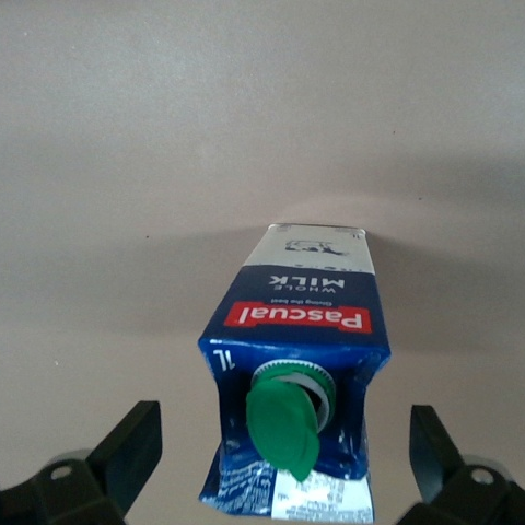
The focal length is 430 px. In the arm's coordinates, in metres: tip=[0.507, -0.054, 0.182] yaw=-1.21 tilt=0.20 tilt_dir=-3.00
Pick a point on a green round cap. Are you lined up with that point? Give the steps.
Green round cap: at (281, 418)
Spot straight below the gripper: (286, 427)
Error right in the picture ≈ 0.001 m
Error up in the picture ≈ 0.020 m
Picture right, in the arm's axes = (cos(yaw), sin(yaw)) = (cos(-1.21), sin(-1.21)) = (0.353, -0.936)
Picture up, in the arm's axes = (-sin(yaw), cos(yaw)) = (0.936, 0.353)
Move = error right × picture right + error up × picture up = 0.001 × (0.353, -0.936) + 0.020 × (0.936, 0.353) = (0.019, 0.006) m
Target = tip + move = (0.507, -0.054) + (0.019, 0.006) = (0.526, -0.048) m
Distance to move = √(0.019² + 0.006²) = 0.01992 m
Lined up (within 0.02 m)? 0.01992 < 0.02, so yes
